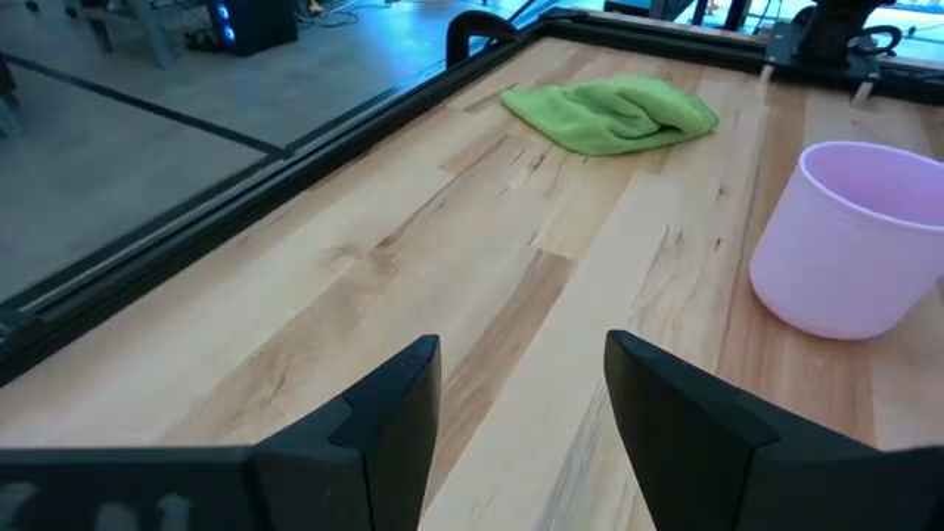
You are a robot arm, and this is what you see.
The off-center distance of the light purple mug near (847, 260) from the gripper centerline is 17.9 cm to the right.
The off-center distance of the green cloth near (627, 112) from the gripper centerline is 12.4 cm to the right.
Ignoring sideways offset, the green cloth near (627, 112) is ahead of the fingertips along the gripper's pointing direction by 35.5 cm.
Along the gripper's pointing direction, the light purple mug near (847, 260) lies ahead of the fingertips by 13.4 cm.
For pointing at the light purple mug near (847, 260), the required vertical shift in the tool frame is down.
